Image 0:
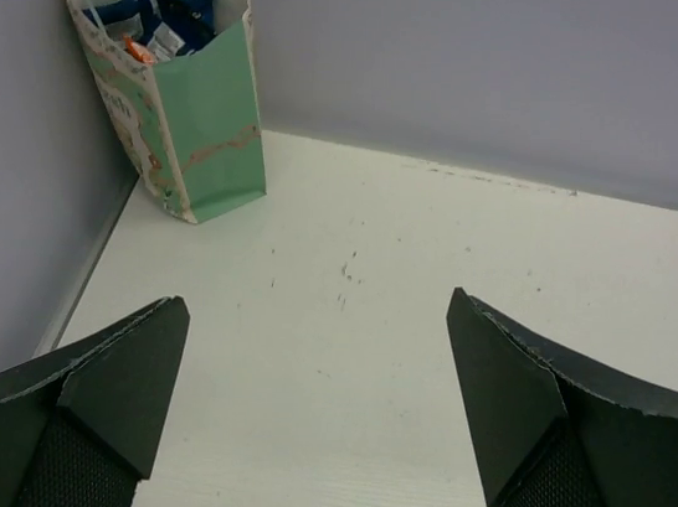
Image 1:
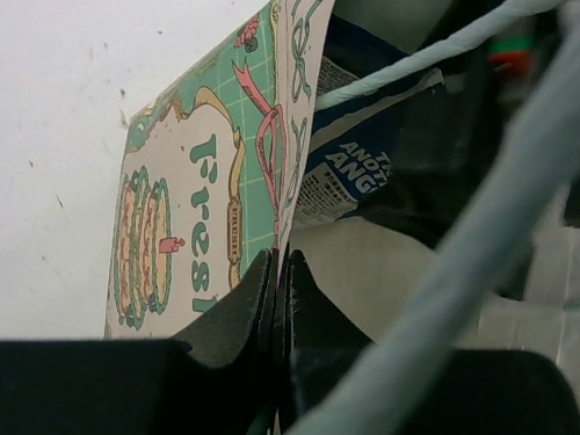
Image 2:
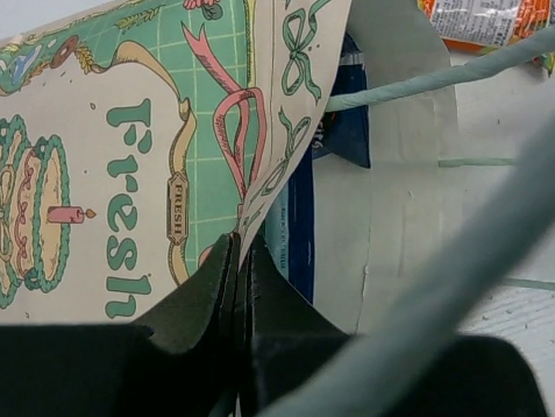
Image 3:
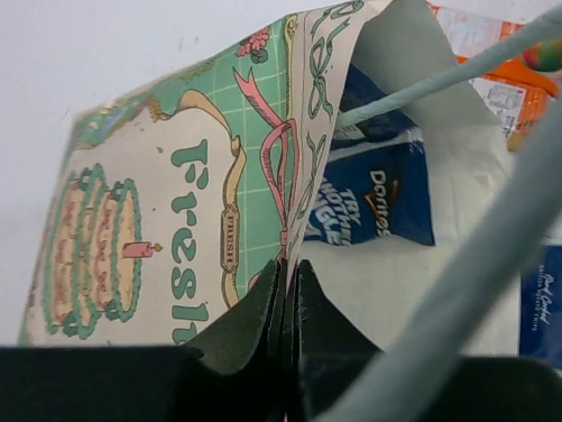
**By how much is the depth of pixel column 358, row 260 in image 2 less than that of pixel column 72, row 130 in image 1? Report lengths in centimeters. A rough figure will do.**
14 cm.

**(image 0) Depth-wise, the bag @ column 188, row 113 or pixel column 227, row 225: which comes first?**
The bag @ column 188, row 113.

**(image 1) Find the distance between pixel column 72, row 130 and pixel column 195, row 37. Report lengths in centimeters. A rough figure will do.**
Approx. 15 cm.

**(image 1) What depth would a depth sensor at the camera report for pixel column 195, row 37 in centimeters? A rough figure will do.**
Approx. 44 cm.

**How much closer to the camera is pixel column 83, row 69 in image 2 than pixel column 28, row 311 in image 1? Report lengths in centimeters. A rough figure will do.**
22 cm.

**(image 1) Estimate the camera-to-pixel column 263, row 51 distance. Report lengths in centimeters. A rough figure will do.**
Approx. 17 cm.

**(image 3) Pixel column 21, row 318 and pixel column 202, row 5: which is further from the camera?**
Pixel column 202, row 5.

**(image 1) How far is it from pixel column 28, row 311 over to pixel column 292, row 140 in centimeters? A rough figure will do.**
Approx. 37 cm.

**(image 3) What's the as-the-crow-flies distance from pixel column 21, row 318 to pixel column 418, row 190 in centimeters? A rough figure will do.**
Approx. 34 cm.

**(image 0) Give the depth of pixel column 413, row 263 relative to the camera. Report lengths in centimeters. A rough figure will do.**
Approx. 65 cm.

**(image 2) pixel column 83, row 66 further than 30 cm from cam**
No.

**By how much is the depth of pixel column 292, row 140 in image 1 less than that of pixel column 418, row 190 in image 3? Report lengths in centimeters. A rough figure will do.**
11 cm.

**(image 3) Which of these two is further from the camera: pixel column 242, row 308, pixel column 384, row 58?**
Pixel column 384, row 58.

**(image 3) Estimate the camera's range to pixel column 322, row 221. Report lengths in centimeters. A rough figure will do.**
Approx. 29 cm.

